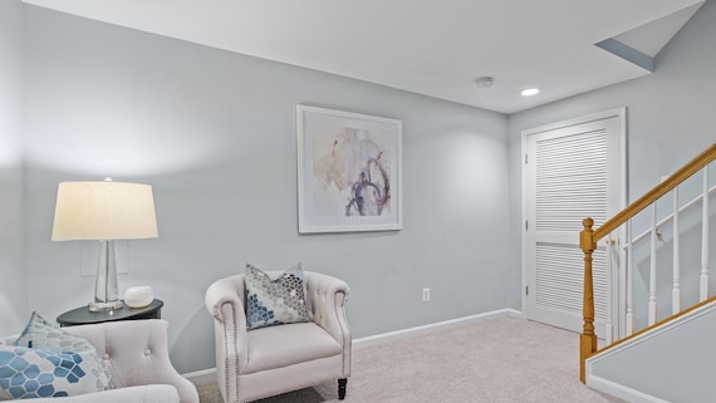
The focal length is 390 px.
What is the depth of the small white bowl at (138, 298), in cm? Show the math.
Edge pixels: (123, 297), (154, 297)
True span ≈ 16.9 cm
Span in the image = 154 - 123 = 31 px
Distance from the camera = focal length * true span / span in the image = 390 * 16.9 / 31 = 212.6 cm
